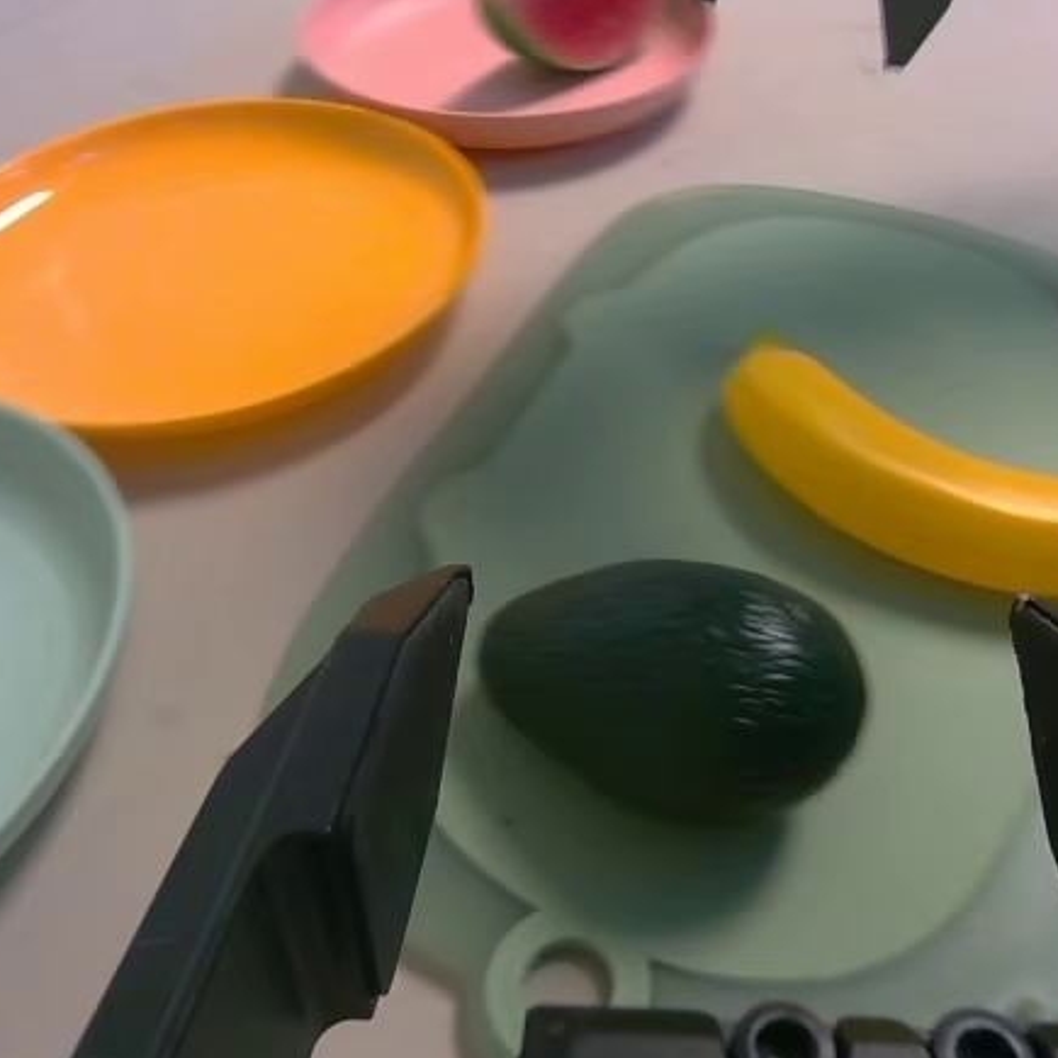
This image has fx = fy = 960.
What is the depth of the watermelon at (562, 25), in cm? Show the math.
True span ≈ 7.5 cm
Opposite edges: (490, 25), (650, 25)
Apparent span = 650 - 490 = 160 px
Distance from the camera = focal length * true span / apparent span = 960 * 7.5 / 160 = 45.0 cm
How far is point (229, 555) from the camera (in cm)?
28.2
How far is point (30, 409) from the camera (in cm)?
30.1
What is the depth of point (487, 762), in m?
0.24
